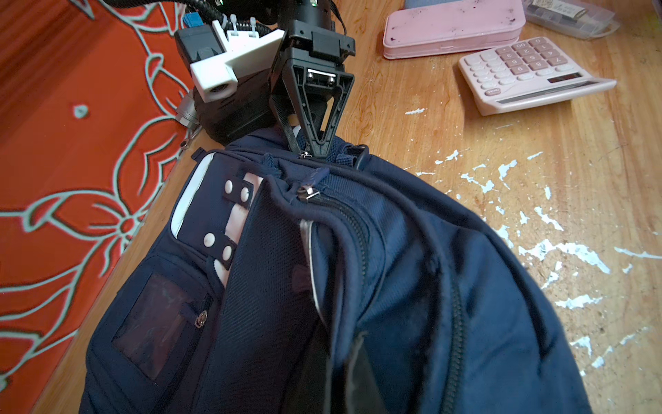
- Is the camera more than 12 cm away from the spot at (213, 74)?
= Yes
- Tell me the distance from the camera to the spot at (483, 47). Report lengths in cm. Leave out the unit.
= 36.2
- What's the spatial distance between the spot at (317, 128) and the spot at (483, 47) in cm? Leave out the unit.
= 30.5
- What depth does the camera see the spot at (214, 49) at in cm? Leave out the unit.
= 19.4
